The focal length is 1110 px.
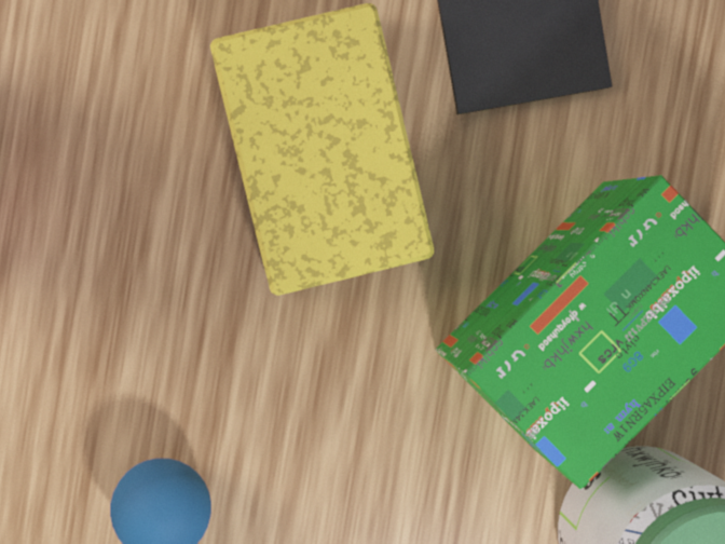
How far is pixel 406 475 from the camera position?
50.3 cm

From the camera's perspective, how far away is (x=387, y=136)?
458 mm

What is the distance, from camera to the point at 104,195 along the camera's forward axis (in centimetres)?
48.6

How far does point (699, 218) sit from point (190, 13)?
0.231 meters

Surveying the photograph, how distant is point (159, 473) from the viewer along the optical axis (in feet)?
1.510

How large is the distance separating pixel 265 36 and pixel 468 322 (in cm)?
15.1

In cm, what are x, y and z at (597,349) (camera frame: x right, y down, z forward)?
(9.0, 3.0, 42.9)

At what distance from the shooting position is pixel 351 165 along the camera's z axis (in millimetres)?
457

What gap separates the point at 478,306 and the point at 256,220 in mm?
112

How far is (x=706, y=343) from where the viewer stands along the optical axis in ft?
1.421

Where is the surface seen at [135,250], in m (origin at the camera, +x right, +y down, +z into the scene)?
(-0.100, -0.009, 0.488)

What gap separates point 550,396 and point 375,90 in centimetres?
14.2

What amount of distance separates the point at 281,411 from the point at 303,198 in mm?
102

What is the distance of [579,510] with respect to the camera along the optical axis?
1.575 ft

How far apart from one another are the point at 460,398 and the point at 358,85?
149 mm

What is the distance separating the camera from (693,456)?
514 mm

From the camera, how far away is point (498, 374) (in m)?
0.427

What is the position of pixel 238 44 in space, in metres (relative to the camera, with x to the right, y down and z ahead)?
(-0.050, -0.092, 0.451)
